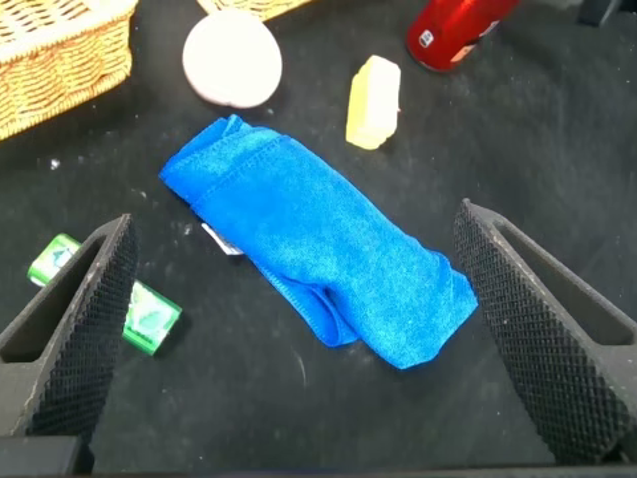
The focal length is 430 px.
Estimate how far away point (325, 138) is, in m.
0.340
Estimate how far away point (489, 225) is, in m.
0.104
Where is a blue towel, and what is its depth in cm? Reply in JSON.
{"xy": [373, 290], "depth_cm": 24.6}
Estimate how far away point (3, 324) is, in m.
0.231
